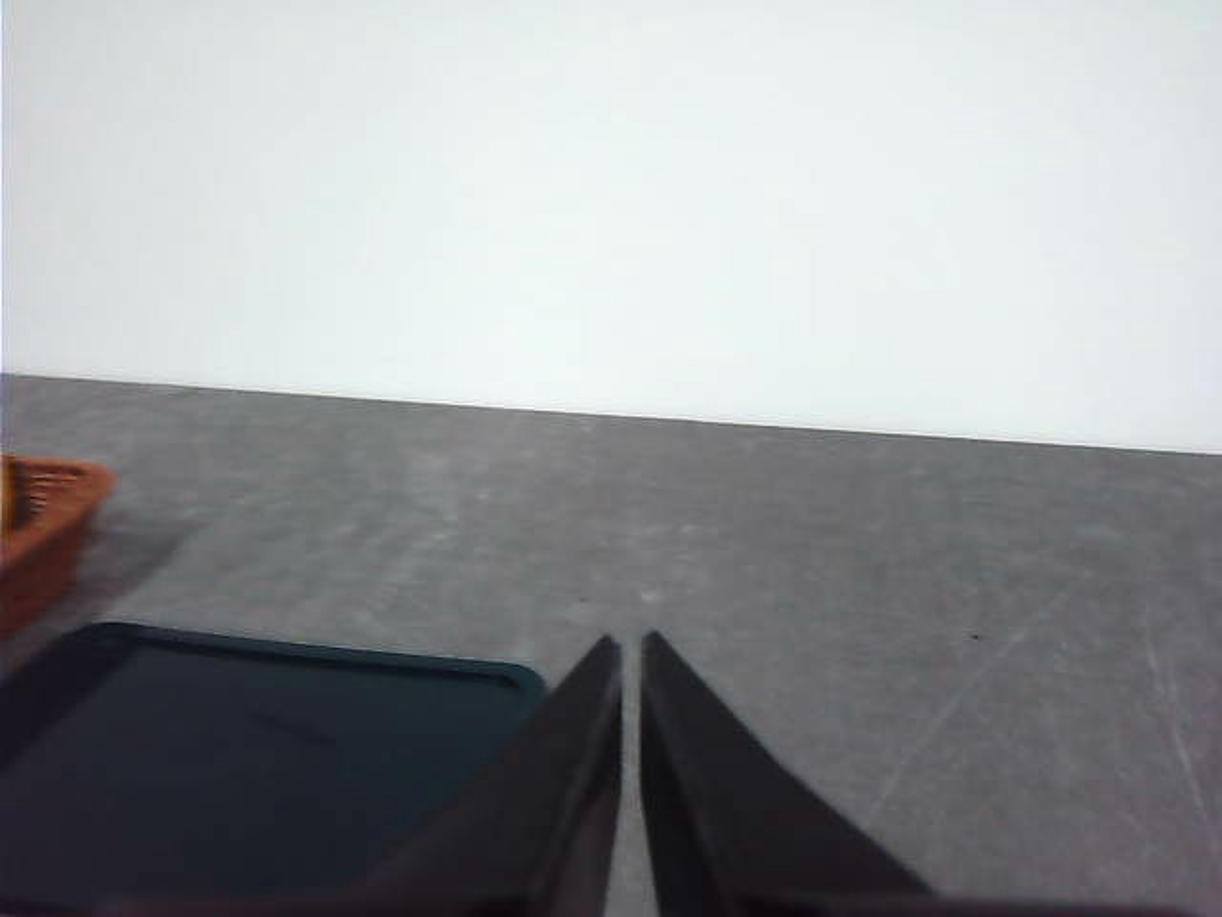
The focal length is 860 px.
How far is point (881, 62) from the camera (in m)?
0.621
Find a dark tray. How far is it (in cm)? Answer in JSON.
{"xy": [176, 763], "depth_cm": 38.5}
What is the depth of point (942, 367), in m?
0.702
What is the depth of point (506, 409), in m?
0.764
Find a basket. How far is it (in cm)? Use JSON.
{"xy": [65, 491], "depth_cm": 50.7}
